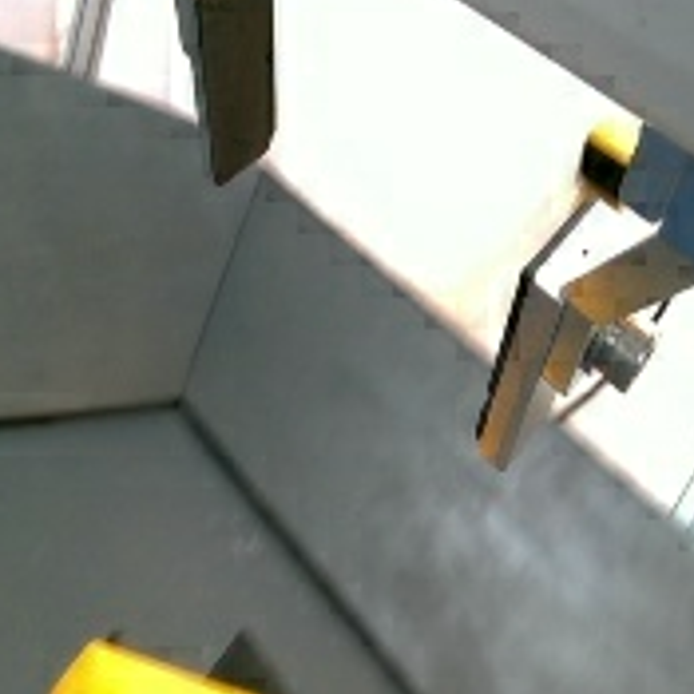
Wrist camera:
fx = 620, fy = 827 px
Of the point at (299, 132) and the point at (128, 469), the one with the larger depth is the point at (299, 132).
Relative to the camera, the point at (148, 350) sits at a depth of 20.4 in.
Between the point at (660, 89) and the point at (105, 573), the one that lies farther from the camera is the point at (105, 573).
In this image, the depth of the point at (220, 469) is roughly 20.2 in.
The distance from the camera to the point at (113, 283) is 19.6 in.
